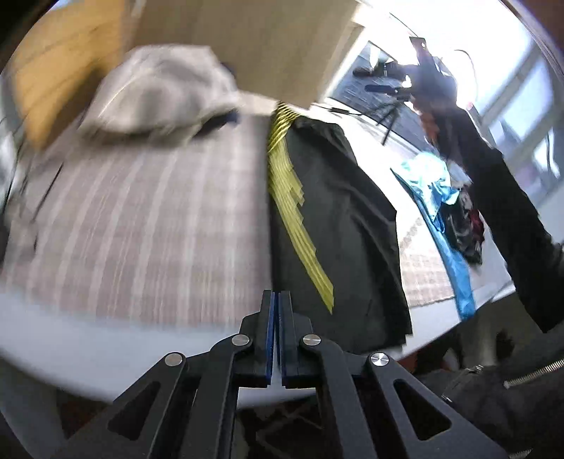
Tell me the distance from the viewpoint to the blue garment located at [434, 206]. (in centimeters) About 49.4 cm.
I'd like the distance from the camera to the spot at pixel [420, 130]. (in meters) About 0.800 m.
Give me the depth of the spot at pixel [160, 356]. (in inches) About 6.0 in.
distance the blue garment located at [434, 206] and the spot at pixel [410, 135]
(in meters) About 0.572 m.
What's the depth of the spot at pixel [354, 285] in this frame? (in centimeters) About 27.2 cm.
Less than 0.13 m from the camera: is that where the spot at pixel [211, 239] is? Nope.
